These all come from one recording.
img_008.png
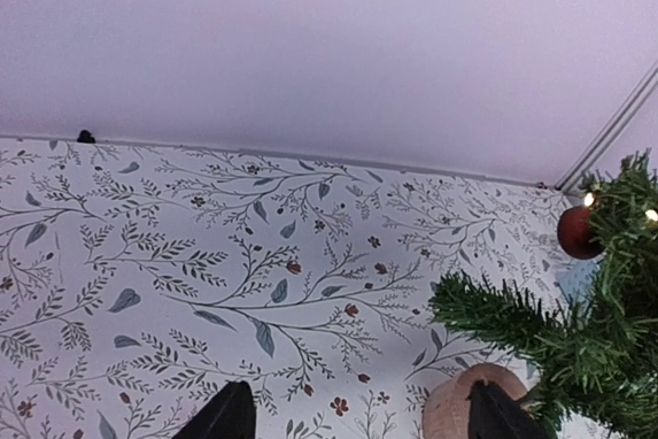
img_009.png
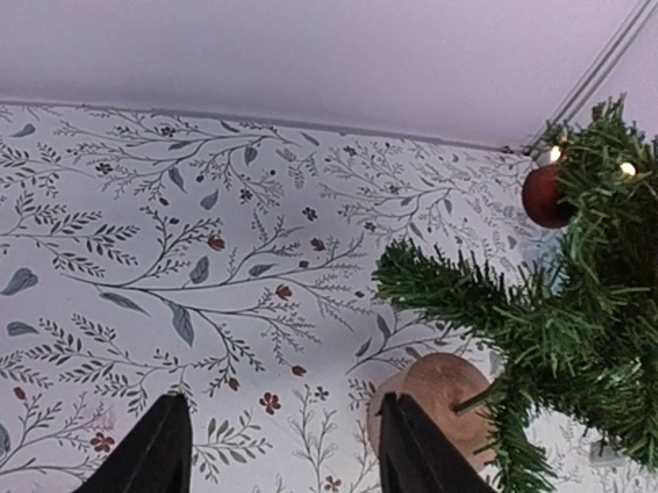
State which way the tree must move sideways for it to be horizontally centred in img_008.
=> left
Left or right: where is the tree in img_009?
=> right
